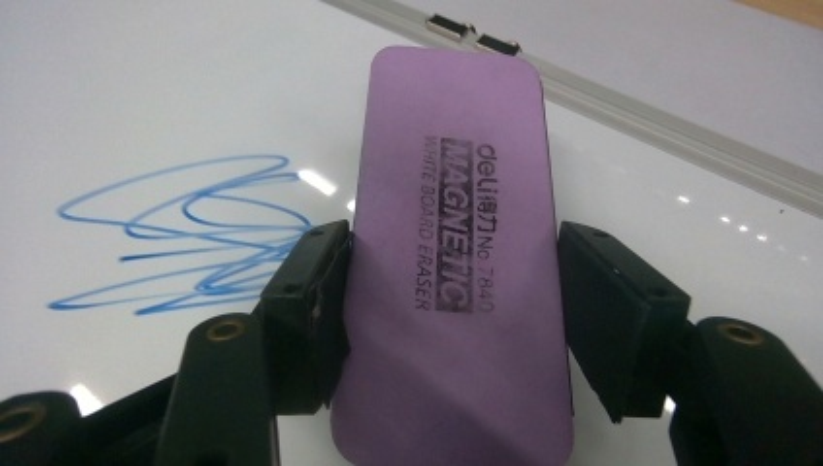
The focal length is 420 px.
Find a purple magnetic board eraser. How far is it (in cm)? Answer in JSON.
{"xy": [453, 397], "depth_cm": 8.3}
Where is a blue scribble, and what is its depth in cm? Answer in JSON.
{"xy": [237, 247], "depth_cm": 14.6}
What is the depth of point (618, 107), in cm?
16.9
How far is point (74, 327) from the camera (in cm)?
13.4
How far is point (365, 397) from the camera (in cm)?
8.4
